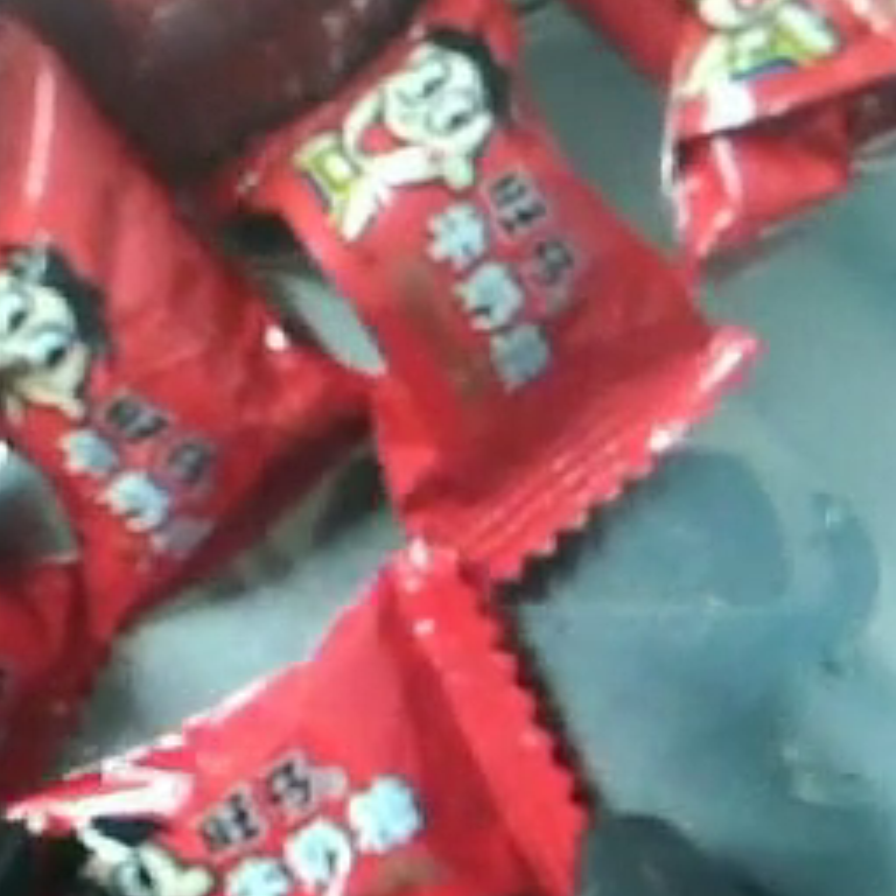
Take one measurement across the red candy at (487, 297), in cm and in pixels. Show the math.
True size: about 3.3 cm
Edges: (349, 93), (618, 489)
Size in pixels = sqrt((618 - 349)^2 + (489 - 93)^2) = 479 px
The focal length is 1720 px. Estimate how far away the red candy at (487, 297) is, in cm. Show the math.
Distance from the camera = focal length * true size / size in pixels = 1720 * 3.3 / 479 = 11.8 cm
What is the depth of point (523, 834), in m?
0.113
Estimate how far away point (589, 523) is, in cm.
12.7
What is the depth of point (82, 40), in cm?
11.8
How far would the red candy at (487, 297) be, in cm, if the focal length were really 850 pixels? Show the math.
Distance from the camera = focal length * true size / size in pixels = 850 * 3.3 / 479 = 5.9 cm
